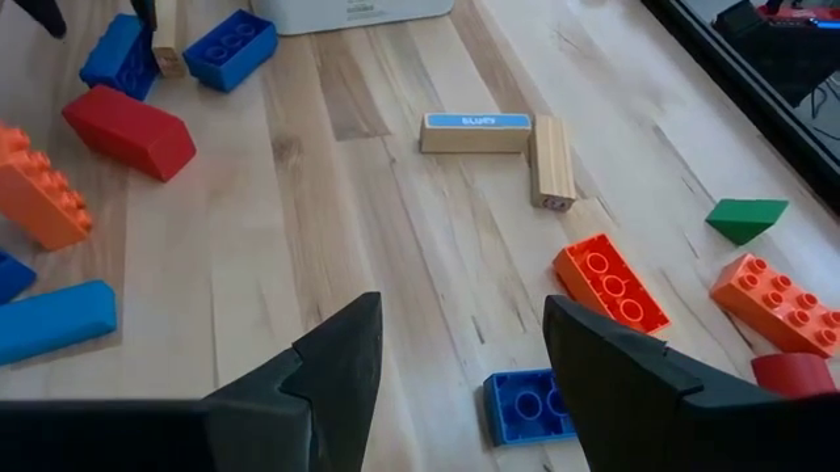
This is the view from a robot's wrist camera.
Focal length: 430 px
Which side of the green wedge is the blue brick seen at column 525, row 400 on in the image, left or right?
left

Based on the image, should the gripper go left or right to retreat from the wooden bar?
left

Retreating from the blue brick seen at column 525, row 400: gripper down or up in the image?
up

